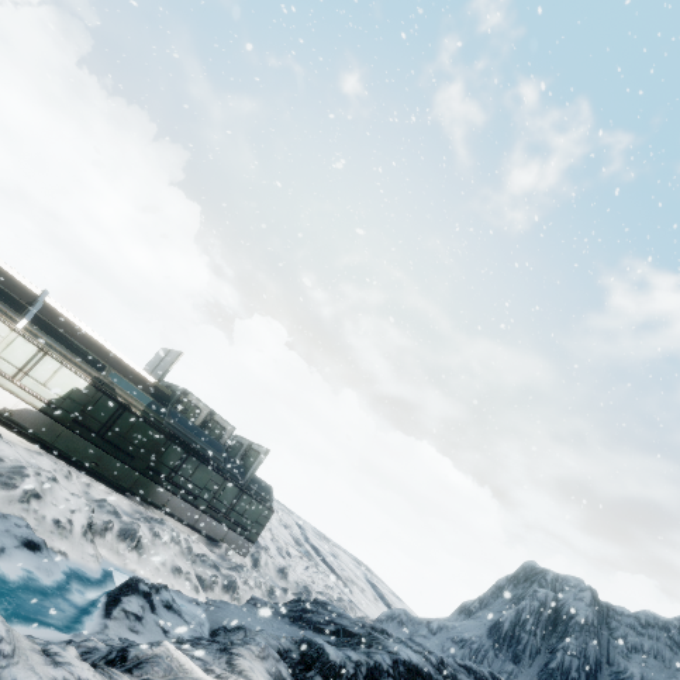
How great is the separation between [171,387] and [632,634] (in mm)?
31150

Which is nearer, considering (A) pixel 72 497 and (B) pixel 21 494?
(B) pixel 21 494

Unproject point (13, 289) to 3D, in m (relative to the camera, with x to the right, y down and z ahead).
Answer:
(-12.82, -1.96, 17.46)

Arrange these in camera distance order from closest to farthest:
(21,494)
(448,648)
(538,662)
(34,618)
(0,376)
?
(34,618)
(21,494)
(0,376)
(538,662)
(448,648)

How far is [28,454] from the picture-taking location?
14.3m

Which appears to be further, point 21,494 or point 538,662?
point 538,662

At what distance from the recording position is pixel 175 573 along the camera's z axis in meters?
14.9

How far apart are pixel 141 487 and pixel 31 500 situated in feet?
24.7

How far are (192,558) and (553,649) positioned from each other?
22605mm

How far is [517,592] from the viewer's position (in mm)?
32791

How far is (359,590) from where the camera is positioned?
42813mm

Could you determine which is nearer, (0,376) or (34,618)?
(34,618)

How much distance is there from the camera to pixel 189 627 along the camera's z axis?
11971 mm

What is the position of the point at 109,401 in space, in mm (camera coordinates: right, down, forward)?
(-9204, 2493, 17784)

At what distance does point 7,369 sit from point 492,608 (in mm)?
33211

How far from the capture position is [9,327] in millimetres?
15568

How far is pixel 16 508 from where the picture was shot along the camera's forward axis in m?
11.0

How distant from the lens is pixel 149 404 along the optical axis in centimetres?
1967

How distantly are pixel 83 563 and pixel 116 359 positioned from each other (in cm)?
1073

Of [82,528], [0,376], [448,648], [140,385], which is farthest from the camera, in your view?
[448,648]

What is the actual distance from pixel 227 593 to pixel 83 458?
24.7 feet

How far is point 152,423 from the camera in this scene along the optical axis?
757 inches

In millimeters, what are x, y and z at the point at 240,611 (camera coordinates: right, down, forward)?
(-3510, 9519, 15691)
